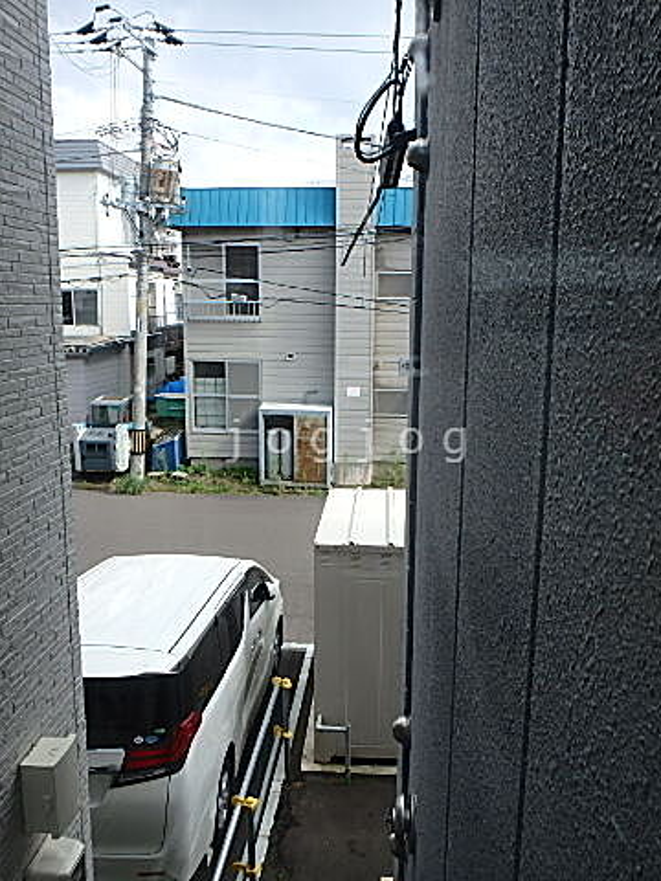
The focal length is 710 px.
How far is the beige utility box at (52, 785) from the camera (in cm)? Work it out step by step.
Opposite edges: (49, 736), (48, 834)
Real size ≈ 37.7 cm
Apparent size = √((49 - 48)² + (834 - 736)²) = 98 px
Distance = focal length × real size / apparent size = 710 × 37.7 / 98 = 273.1 cm
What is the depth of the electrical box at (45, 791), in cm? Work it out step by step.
Opposite edges: (51, 736), (51, 835)
Real size ≈ 38.0 cm
Apparent size = 835 - 736 = 99 px
Distance = focal length × real size / apparent size = 710 × 38.0 / 99 = 272.5 cm
